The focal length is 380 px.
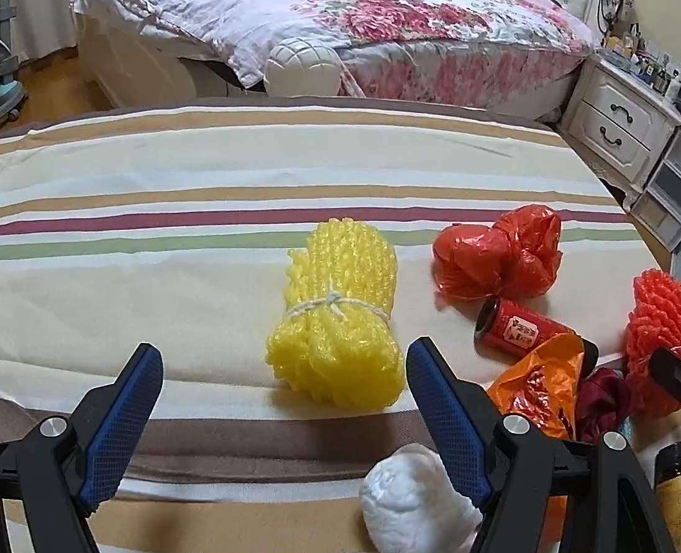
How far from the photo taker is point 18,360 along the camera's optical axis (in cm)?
13.4

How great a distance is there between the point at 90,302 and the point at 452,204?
0.745 feet

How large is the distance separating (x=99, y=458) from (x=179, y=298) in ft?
0.391

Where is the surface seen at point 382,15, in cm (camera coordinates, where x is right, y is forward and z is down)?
(8.7, 52.9, -43.2)

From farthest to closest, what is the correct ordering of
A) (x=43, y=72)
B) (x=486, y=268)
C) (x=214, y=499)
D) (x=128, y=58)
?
(x=43, y=72) > (x=128, y=58) > (x=486, y=268) > (x=214, y=499)

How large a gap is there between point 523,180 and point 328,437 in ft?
0.819

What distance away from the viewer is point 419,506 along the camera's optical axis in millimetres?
105

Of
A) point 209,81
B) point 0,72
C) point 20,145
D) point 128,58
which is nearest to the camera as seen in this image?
point 20,145

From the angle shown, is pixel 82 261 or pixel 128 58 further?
pixel 128 58

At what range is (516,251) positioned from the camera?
187 mm

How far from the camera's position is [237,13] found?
439 mm

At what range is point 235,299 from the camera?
180mm

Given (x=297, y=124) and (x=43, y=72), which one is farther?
(x=43, y=72)

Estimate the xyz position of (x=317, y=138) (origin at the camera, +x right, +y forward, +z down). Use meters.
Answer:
(-0.016, 0.272, -0.102)

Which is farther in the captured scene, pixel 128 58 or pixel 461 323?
pixel 128 58

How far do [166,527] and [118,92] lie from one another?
5.149 feet

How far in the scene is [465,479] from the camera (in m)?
0.077

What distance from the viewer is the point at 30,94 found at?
1457 millimetres

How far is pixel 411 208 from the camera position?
0.238 m

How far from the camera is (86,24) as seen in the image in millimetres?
1139

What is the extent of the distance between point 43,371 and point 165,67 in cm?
74.3

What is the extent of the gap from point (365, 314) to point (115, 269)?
5.35 inches

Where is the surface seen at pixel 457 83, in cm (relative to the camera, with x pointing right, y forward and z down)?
(25.7, 69.5, -39.1)
